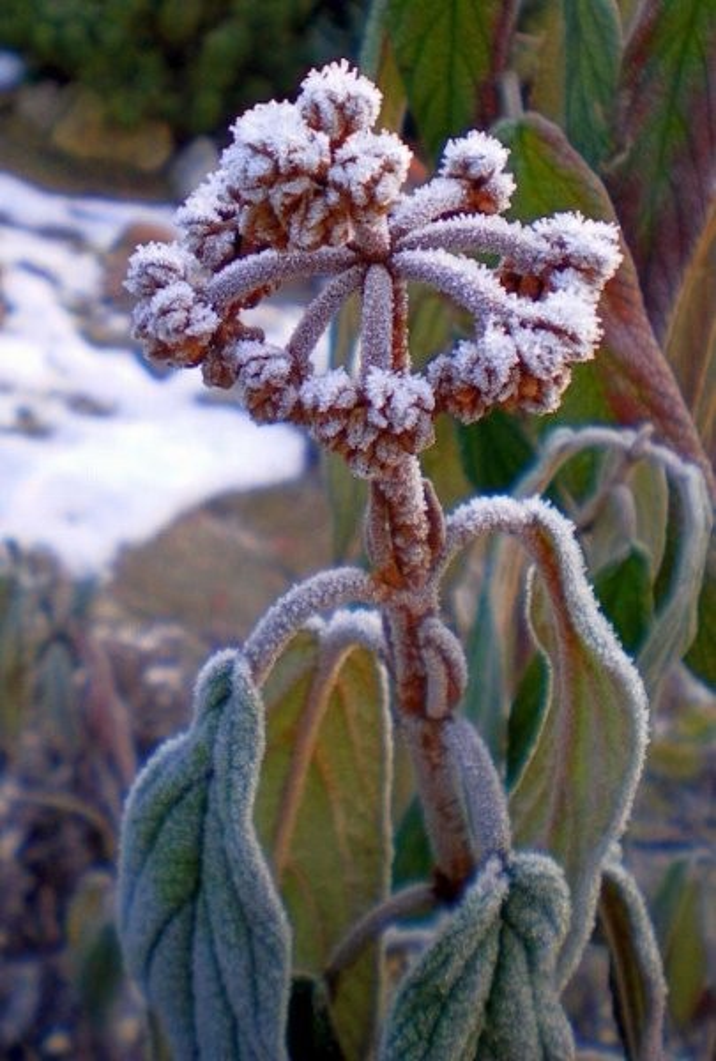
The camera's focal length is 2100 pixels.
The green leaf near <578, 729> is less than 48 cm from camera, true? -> Yes
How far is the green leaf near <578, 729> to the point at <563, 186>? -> Looks like 7.5 cm.
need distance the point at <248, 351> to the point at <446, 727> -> Estimated: 7.3 cm.
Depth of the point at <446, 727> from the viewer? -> Roughly 28.2 cm from the viewpoint.
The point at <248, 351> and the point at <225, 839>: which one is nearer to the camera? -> The point at <248, 351> is in front.
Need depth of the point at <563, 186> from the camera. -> Somewhere near 29.2 cm.
